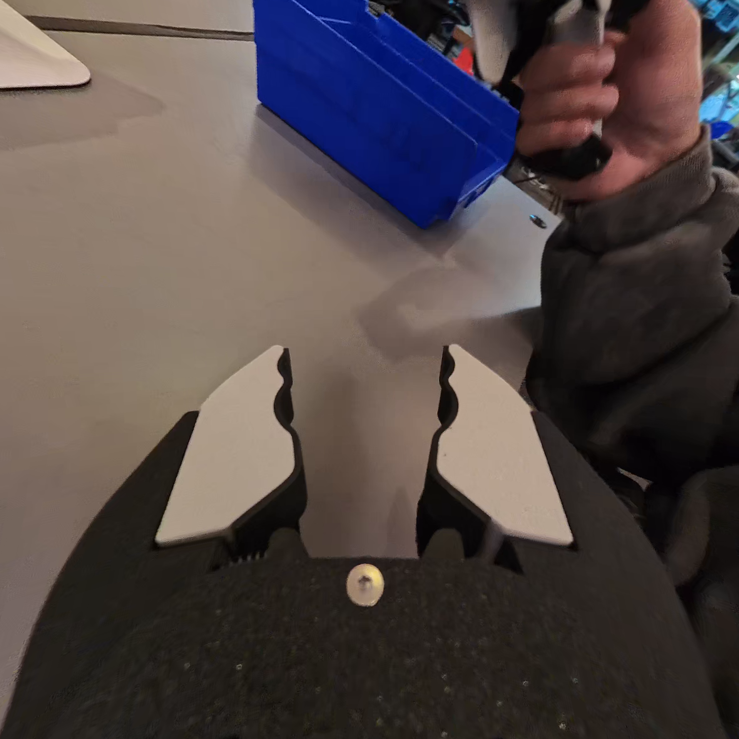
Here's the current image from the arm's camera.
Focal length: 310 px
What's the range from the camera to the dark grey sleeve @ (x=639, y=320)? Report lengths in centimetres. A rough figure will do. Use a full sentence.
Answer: Along the camera's viewing axis, the dark grey sleeve @ (x=639, y=320) is 27 centimetres out.
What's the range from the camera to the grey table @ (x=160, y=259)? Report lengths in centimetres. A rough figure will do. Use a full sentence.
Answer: Along the camera's viewing axis, the grey table @ (x=160, y=259) is 22 centimetres out.
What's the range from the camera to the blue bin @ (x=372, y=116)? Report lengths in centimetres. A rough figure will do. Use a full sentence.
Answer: Along the camera's viewing axis, the blue bin @ (x=372, y=116) is 32 centimetres out.
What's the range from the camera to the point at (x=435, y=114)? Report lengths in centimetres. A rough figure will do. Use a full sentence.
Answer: Along the camera's viewing axis, the point at (x=435, y=114) is 28 centimetres out.
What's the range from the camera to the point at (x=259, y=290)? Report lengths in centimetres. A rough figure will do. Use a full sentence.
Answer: Along the camera's viewing axis, the point at (x=259, y=290) is 24 centimetres out.
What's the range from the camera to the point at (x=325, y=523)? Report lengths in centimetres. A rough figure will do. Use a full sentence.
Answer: Along the camera's viewing axis, the point at (x=325, y=523) is 17 centimetres out.
